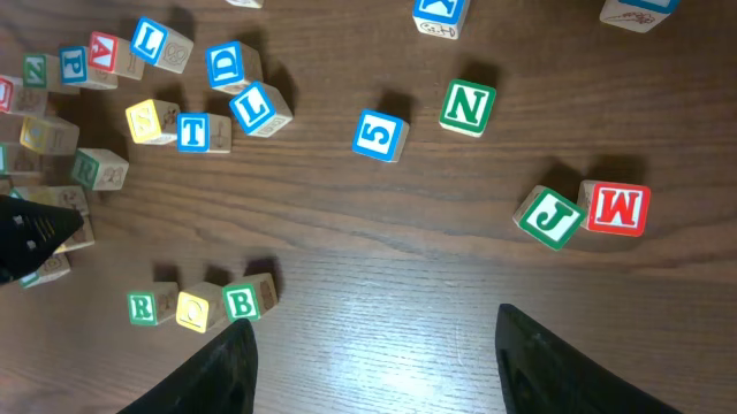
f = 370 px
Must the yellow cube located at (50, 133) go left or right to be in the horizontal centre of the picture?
right
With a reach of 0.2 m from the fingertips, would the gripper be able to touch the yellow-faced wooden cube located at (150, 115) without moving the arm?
nope
